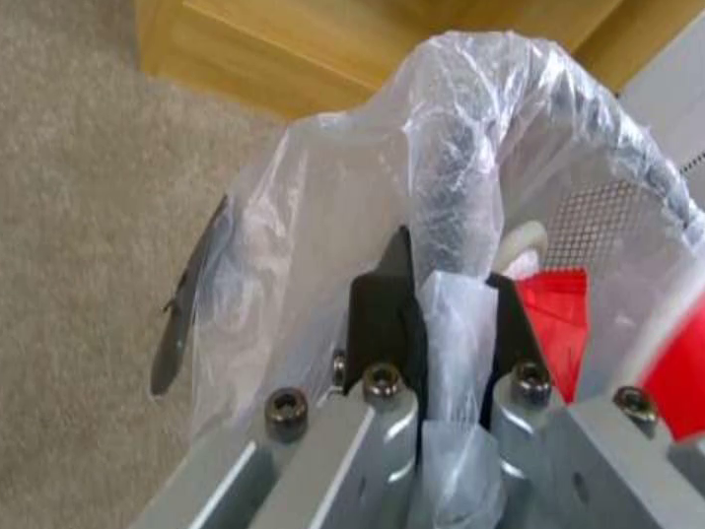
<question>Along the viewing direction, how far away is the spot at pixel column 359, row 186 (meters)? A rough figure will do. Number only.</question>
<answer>0.16</answer>
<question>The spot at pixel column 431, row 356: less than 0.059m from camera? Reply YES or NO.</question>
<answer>NO</answer>
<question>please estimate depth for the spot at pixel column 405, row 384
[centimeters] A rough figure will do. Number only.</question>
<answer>10</answer>
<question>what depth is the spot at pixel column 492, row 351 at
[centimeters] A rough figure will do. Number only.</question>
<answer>11</answer>
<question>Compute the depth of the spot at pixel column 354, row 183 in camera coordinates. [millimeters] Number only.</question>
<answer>157</answer>
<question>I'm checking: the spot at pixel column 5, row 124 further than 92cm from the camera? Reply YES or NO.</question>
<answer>NO</answer>
